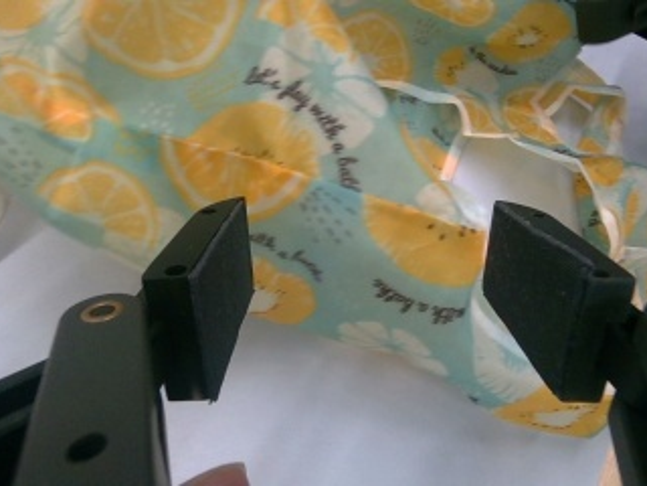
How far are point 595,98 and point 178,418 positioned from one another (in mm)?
308

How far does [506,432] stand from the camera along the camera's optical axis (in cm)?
18.4

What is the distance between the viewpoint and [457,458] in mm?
177

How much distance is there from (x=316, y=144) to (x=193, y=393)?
8.5 centimetres

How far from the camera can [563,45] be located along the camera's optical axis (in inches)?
9.54

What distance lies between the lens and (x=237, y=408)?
177 mm

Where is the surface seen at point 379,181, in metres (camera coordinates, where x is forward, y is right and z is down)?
(0.139, 0.018, -0.020)

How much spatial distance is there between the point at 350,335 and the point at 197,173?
0.076m

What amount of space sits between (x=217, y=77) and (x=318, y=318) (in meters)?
0.087

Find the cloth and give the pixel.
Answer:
[316, 171]

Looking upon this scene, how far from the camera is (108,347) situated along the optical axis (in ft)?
0.215

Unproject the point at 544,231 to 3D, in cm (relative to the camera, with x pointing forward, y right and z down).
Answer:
(8.9, 4.6, -0.2)

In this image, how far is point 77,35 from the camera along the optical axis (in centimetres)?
13.0

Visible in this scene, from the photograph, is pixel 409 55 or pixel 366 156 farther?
pixel 409 55

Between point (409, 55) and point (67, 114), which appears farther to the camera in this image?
point (409, 55)

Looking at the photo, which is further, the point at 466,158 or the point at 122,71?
the point at 466,158

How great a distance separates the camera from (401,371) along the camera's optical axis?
0.192 metres

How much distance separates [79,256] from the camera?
0.204 meters
